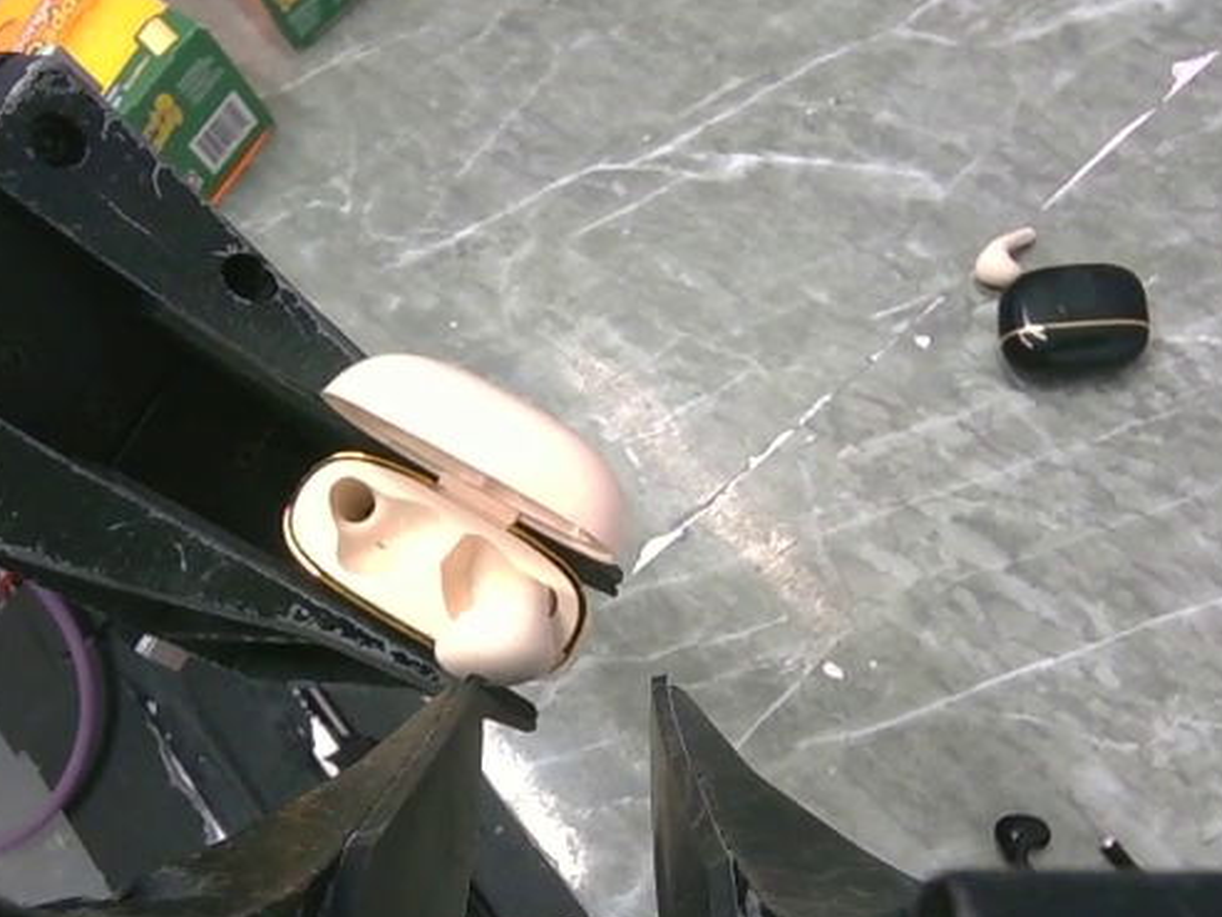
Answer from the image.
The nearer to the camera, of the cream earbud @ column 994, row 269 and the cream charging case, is the cream charging case.
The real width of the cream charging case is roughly 5 cm.
